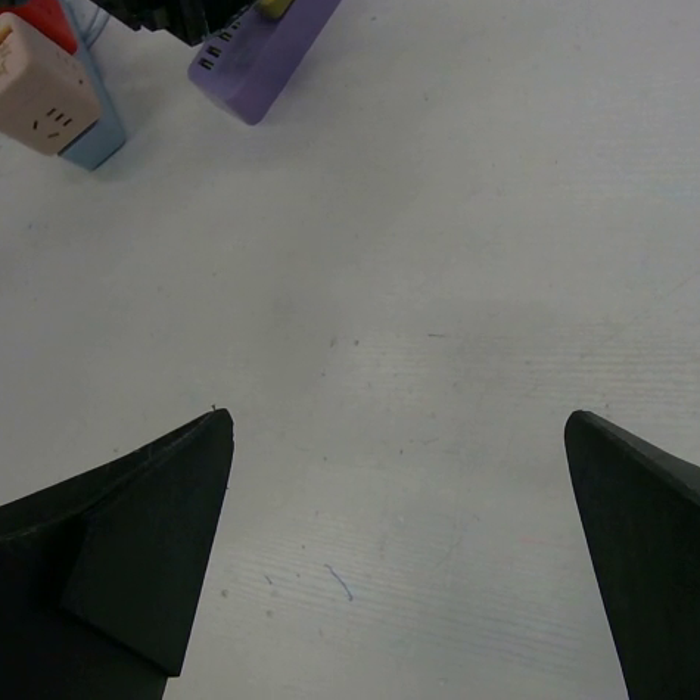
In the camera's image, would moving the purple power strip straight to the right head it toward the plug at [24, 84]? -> no
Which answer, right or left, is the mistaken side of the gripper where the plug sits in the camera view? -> right
